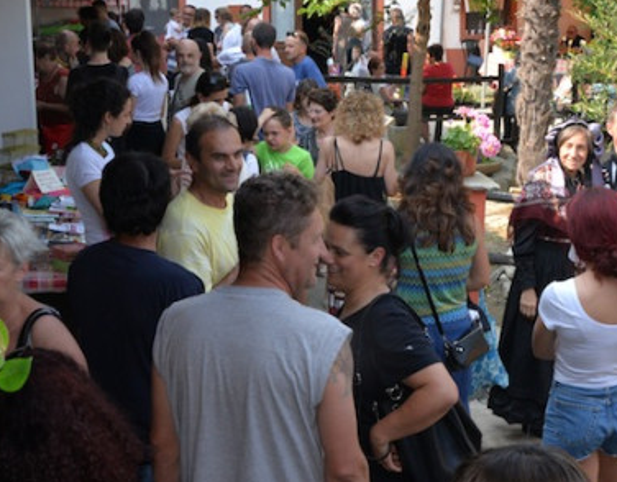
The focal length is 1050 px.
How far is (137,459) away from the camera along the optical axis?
2653mm

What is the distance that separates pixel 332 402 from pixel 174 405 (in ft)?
1.55

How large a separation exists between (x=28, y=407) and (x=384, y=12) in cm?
1937

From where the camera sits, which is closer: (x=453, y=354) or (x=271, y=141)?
(x=453, y=354)

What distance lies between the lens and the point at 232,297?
2.88 metres

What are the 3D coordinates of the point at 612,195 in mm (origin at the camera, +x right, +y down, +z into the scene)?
(1174, -174, 3982)

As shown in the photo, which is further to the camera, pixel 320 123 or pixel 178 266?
pixel 320 123

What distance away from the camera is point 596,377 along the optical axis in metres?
4.01

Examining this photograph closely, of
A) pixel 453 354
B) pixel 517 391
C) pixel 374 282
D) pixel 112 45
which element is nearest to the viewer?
pixel 374 282

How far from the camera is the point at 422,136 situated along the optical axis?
1529 cm

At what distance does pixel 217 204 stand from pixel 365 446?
1.66m

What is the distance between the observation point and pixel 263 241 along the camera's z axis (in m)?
2.94

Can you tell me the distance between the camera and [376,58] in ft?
65.3

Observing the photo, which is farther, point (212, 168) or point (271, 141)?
point (271, 141)

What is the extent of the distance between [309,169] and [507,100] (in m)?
10.4

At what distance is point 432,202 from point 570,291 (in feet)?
2.76

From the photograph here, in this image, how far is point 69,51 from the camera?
12.4m

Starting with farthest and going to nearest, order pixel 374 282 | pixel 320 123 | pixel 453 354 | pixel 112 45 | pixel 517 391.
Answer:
pixel 112 45 > pixel 320 123 > pixel 517 391 > pixel 453 354 > pixel 374 282

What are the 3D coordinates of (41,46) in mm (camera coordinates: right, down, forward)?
(-2929, -2147, 11865)

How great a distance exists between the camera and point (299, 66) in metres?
11.2

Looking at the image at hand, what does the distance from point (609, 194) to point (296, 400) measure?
5.82ft

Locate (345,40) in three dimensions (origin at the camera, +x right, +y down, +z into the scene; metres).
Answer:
(0.68, -3.66, 19.13)

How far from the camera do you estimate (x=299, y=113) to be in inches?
324
